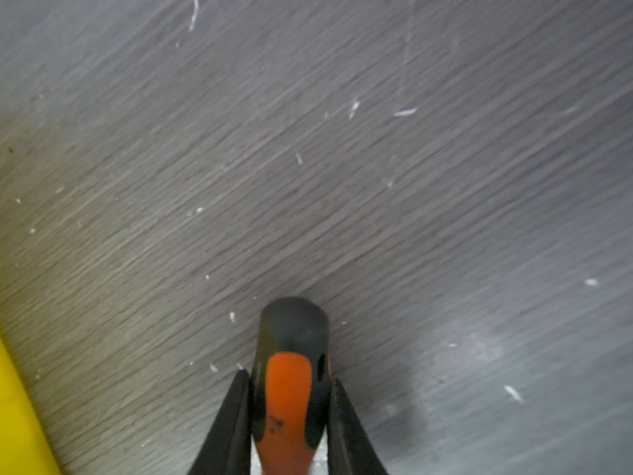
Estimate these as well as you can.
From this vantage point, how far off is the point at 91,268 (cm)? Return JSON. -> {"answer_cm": 10.4}
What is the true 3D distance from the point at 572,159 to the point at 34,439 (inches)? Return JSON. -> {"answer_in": 8.8}
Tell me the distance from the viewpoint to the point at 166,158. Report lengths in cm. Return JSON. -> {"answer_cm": 9.9}
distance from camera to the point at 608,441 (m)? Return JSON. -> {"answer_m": 0.088}
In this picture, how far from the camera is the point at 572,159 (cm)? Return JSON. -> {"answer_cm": 8.6}
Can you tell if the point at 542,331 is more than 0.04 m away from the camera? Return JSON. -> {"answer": true}
